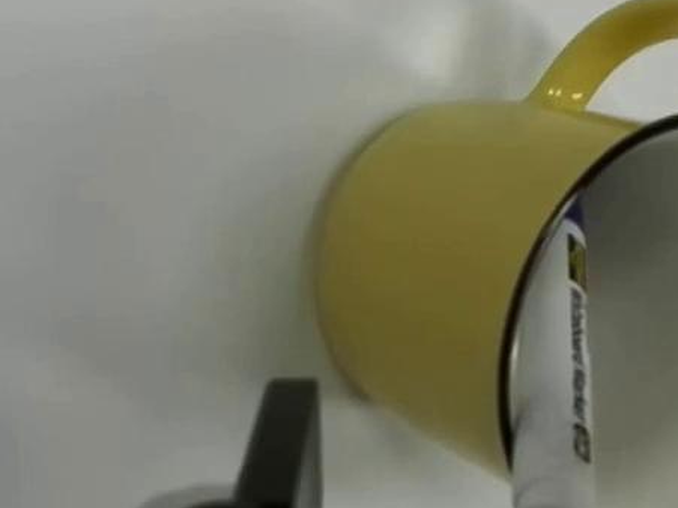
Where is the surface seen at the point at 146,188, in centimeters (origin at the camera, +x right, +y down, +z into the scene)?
(-4.3, -1.5, 25.4)

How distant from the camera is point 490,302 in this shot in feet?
0.683

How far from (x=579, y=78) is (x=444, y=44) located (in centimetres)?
3.6

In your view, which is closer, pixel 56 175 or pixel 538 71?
pixel 56 175

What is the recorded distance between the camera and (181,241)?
0.261 metres

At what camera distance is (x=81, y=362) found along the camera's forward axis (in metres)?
0.256

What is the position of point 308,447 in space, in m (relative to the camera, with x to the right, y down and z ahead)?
(-0.004, 0.024, 0.139)

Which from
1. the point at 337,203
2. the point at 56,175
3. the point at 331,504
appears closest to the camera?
the point at 56,175

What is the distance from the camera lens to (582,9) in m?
0.306

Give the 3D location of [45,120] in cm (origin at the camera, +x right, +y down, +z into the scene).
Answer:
(-6.1, -2.8, 23.9)

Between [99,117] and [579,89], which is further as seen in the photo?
[579,89]

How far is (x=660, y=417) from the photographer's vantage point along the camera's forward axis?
0.861 ft

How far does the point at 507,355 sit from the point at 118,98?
0.341 ft

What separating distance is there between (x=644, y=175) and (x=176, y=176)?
0.112 meters

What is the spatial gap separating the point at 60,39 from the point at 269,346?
0.090m

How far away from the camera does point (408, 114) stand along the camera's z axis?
284 mm

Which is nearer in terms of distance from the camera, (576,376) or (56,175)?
(576,376)

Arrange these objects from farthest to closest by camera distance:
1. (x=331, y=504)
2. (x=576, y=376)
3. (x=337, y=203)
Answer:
(x=331, y=504)
(x=337, y=203)
(x=576, y=376)

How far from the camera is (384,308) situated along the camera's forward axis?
0.804 feet

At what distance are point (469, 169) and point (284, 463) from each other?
0.117 metres

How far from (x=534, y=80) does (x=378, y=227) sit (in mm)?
81

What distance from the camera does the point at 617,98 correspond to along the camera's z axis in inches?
12.66

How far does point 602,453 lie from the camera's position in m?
0.256
